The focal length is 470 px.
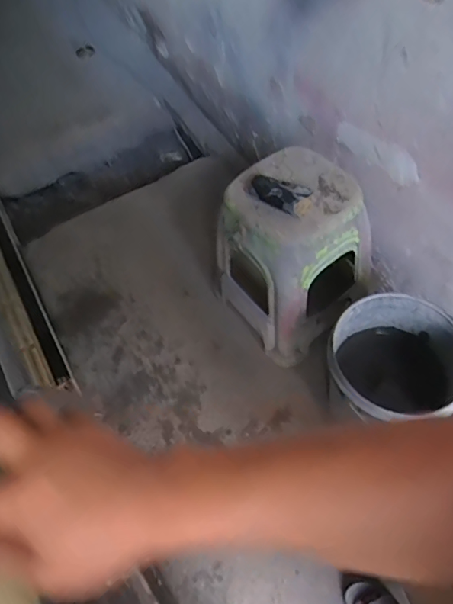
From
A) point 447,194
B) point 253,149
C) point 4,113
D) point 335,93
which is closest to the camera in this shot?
point 447,194

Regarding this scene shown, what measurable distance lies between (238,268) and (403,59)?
2.628 ft

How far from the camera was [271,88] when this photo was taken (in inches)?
60.41

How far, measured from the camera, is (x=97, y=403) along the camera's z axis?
146.4cm

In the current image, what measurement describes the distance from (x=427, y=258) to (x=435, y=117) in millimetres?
374

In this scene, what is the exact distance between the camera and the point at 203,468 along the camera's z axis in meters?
0.27

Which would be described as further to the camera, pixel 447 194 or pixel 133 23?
pixel 133 23

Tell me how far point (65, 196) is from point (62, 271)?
776 mm

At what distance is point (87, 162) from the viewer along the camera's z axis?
2.35 meters

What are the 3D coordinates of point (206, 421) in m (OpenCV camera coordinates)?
(-0.063, 0.372, 1.452)

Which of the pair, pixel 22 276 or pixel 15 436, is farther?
pixel 22 276

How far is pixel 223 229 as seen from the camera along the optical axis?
1351mm

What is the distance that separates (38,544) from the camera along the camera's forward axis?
248mm

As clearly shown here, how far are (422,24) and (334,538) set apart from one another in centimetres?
100.9

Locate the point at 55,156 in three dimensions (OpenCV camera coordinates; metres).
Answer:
(-0.842, -0.714, 2.292)

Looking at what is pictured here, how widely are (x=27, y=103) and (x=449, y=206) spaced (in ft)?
6.90

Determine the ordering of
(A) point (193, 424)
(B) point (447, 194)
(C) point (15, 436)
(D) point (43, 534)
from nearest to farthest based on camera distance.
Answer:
1. (D) point (43, 534)
2. (C) point (15, 436)
3. (B) point (447, 194)
4. (A) point (193, 424)

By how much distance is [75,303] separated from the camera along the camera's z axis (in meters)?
1.67

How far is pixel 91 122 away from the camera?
230.0cm

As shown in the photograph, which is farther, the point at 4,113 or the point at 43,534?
the point at 4,113

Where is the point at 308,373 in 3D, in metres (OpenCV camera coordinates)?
(0.270, 0.235, 1.537)

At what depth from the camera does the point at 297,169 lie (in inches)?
47.64

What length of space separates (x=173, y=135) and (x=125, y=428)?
62.50 inches
